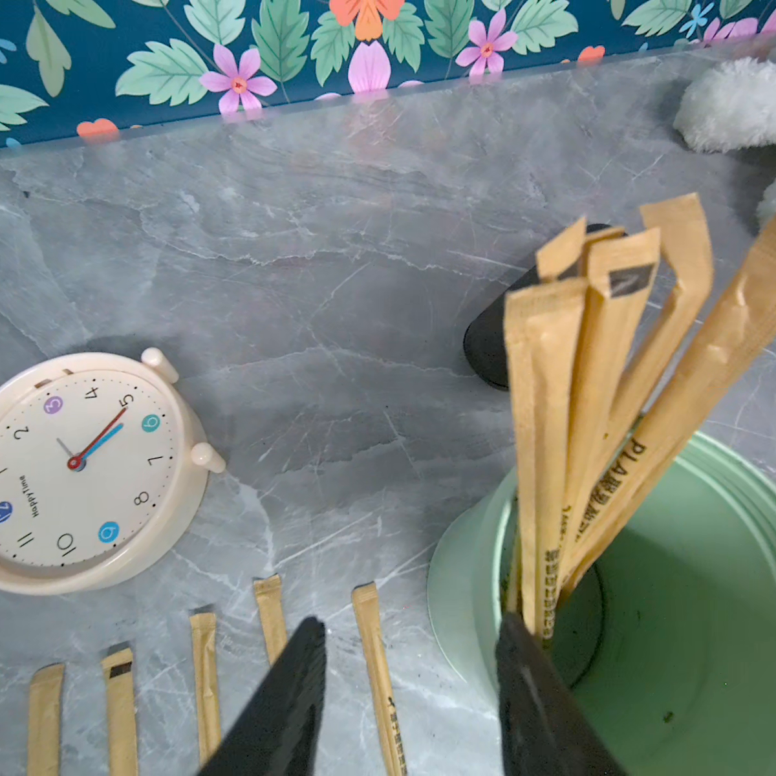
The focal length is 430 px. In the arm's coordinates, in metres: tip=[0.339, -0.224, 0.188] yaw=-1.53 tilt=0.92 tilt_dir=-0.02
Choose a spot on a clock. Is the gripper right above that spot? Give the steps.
Clock: pixel (78, 464)
Spot straight below the gripper: (394, 622)
Offset right in the image ≈ -0.175 m
Offset up in the image ≈ 0.073 m
Image right, in the arm's axes = (cos(yaw), sin(yaw)) = (cos(-1.53), sin(-1.53)) = (0.041, -0.999)
Image up, in the arm's axes = (-sin(yaw), cos(yaw)) = (0.999, 0.041)
Move = offset right × image right + offset up × image up = -0.175 × (0.041, -0.999) + 0.073 × (0.999, 0.041) = (0.066, 0.178) m
Goal = tip + move = (0.339, -0.224) + (0.066, 0.178) = (0.405, -0.046) m
Length of the move = √(0.066² + 0.178²) = 0.190 m
Lined up (within 0.02 m)? 0.190 ≥ 0.02, so no
